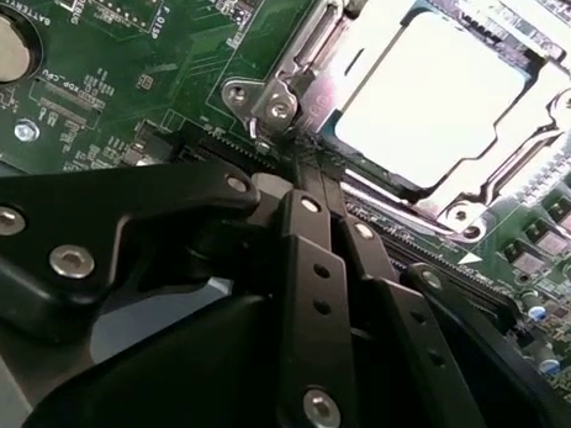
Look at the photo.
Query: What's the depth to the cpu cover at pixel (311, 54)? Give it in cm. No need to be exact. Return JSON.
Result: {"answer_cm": 13}
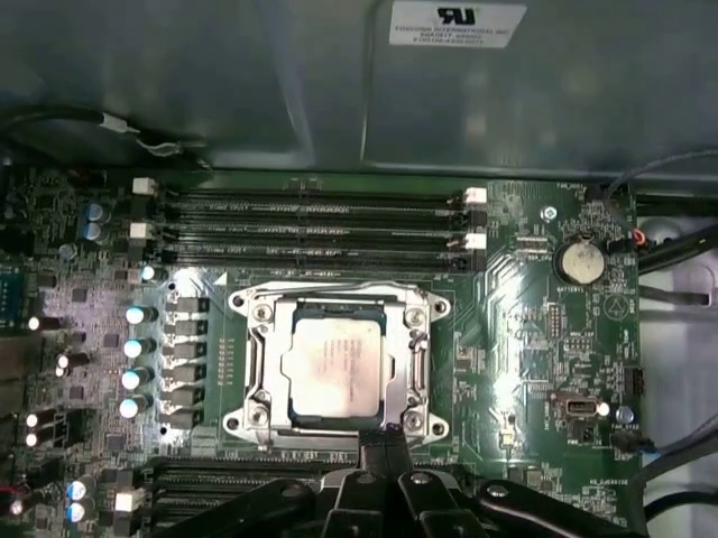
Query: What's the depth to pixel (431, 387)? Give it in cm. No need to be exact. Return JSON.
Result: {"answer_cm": 21}
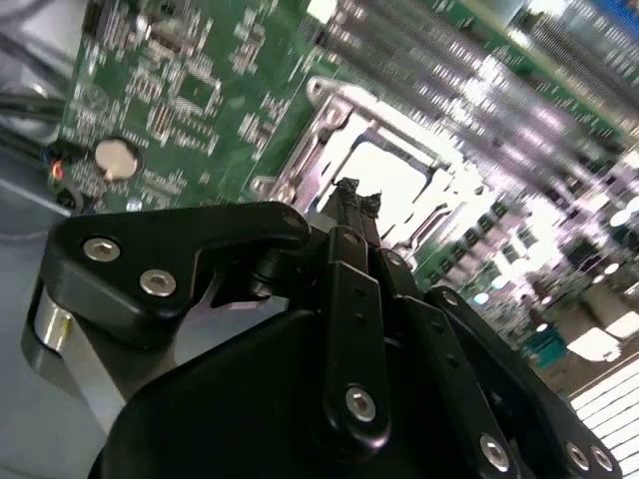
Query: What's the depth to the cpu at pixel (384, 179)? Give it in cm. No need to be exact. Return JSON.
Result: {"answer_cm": 19}
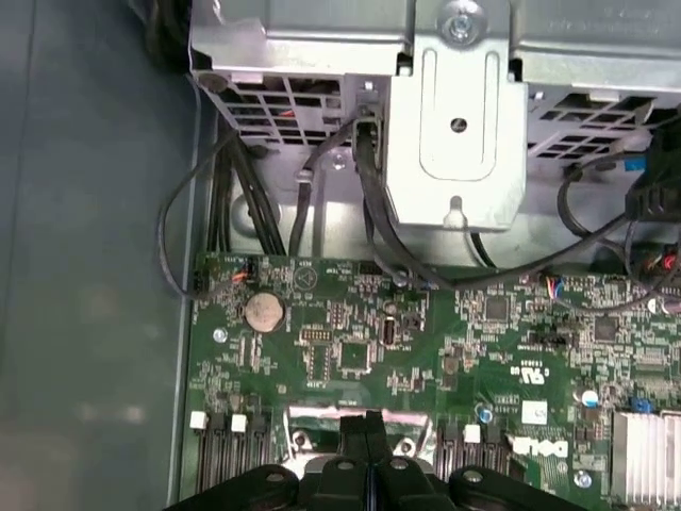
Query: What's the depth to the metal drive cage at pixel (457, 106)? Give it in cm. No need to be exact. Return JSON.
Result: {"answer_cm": 15}
